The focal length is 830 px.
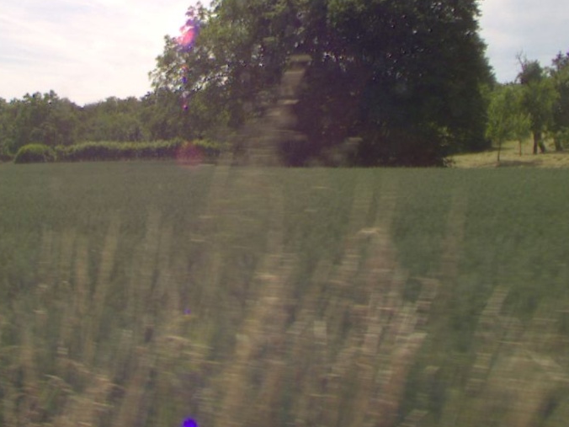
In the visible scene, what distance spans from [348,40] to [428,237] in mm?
38473

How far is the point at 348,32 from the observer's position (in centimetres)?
4797

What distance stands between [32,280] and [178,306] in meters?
1.28

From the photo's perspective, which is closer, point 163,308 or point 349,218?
point 163,308

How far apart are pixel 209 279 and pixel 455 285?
1501mm

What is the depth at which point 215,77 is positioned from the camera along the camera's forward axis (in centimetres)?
5112

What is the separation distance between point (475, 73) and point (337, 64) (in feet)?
22.5

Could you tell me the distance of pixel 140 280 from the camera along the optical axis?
522cm

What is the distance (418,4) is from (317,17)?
16.5 ft

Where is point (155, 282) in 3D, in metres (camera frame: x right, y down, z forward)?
(-0.83, 0.43, 5.28)

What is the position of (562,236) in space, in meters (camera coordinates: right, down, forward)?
(2.16, 0.17, 6.87)

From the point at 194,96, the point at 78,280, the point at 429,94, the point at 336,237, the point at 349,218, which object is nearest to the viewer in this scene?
the point at 78,280

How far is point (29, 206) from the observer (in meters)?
12.1

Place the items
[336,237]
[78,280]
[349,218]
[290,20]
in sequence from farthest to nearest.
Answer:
[290,20] > [349,218] > [336,237] > [78,280]

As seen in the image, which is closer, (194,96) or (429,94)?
(429,94)

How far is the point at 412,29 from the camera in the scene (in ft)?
137

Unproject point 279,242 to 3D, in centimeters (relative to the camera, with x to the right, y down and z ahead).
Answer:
(-6, 24, 735)

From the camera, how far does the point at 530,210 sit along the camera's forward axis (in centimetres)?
931

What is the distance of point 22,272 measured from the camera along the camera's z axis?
5355 mm

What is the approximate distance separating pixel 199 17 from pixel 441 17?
15065mm

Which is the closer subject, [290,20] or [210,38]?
[290,20]

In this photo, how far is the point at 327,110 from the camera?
4265cm

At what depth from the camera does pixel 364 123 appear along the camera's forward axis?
42.3 meters
